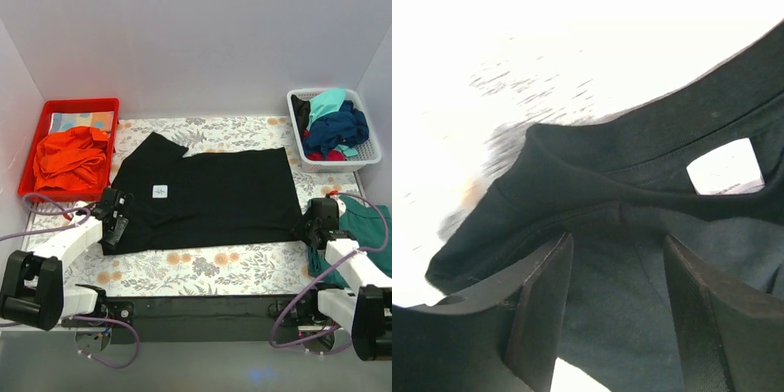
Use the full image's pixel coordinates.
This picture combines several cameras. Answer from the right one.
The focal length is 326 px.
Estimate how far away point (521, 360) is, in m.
0.077
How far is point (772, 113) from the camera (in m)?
0.140
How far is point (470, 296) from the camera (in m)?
0.077
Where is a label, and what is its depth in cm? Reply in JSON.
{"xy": [725, 166], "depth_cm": 14.9}
